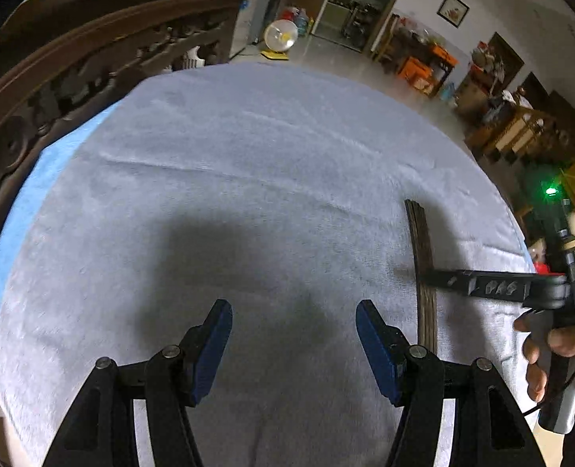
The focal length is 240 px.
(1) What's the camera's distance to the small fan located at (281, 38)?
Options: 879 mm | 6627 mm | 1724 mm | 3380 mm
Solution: 1724 mm
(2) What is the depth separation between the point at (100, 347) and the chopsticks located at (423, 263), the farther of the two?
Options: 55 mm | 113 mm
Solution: 113 mm
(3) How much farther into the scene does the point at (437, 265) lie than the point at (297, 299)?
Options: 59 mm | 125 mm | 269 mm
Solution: 59 mm
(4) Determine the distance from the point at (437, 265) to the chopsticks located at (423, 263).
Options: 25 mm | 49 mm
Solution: 25 mm
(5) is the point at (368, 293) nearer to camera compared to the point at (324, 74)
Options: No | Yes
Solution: Yes
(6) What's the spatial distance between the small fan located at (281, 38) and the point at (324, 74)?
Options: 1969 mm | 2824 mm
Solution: 1969 mm
